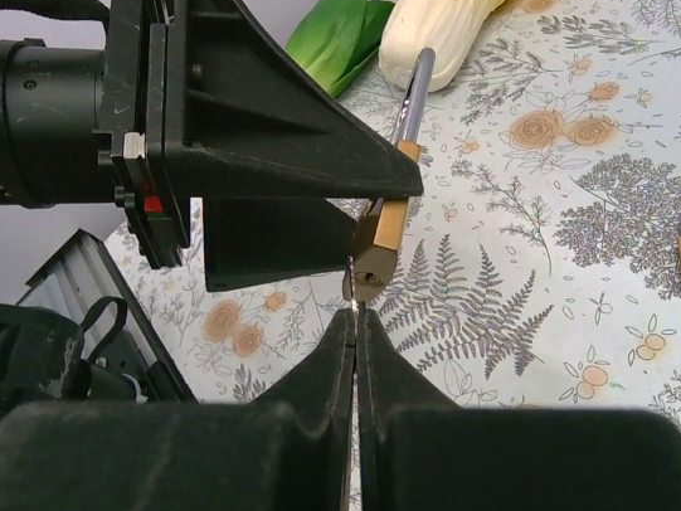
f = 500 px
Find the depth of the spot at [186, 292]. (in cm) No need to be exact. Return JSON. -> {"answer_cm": 48}
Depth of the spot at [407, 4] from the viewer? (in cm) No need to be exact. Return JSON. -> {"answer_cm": 42}
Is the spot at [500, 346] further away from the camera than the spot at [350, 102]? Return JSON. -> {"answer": false}
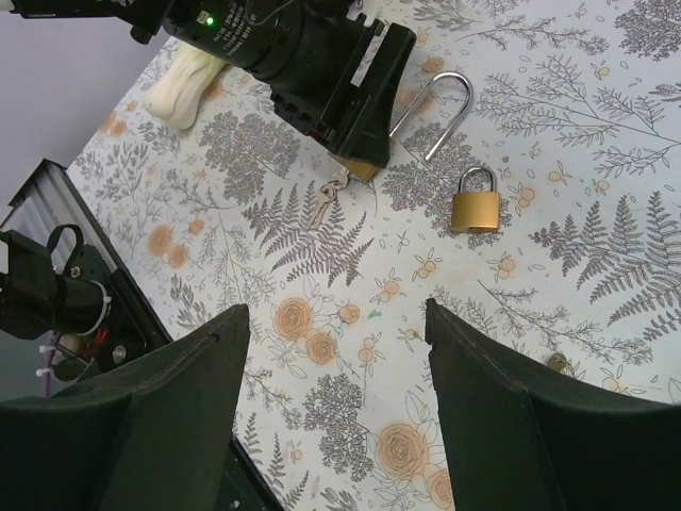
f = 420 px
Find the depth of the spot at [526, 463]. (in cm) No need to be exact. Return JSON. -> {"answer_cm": 7}
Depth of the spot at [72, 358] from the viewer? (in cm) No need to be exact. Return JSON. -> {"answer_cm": 50}
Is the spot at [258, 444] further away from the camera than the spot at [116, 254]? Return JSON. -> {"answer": false}
